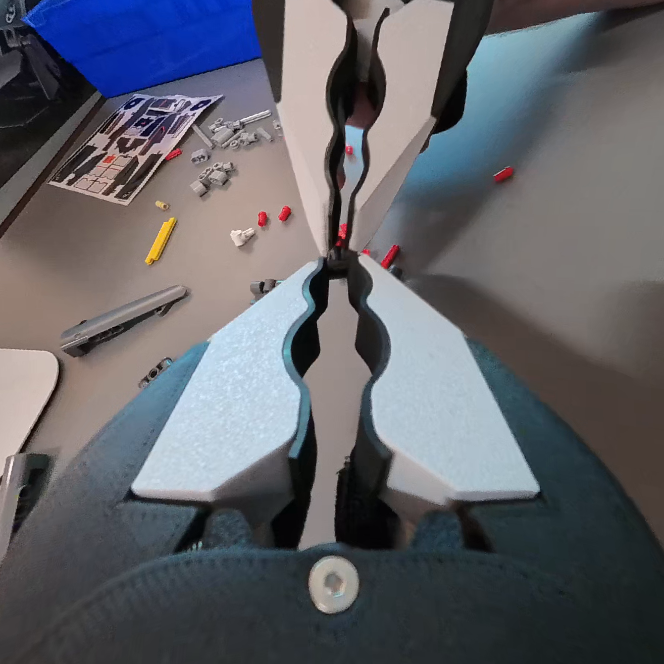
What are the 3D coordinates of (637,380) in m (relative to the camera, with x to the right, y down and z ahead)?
(0.119, 0.018, 0.158)

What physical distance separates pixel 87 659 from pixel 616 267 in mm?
215

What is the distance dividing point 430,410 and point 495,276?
144 millimetres

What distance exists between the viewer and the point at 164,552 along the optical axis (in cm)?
5.9

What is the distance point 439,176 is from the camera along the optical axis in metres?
0.24

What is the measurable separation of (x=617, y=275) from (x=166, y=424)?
194mm

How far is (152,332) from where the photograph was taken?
0.26 m

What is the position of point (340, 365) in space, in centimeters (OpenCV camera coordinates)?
(0.4, 1.6, 20.6)

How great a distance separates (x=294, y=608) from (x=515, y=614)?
0.083 ft

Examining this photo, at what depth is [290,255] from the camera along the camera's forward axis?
0.836ft

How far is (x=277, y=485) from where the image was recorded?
72 mm

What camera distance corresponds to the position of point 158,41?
412mm

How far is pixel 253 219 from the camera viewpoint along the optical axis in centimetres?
28.5

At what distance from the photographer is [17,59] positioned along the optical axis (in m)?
0.45

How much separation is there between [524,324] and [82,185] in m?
0.43

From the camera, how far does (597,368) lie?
16.5cm

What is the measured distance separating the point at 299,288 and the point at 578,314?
0.442ft

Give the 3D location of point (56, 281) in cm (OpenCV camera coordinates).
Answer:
(-22.3, -4.3, 33.2)
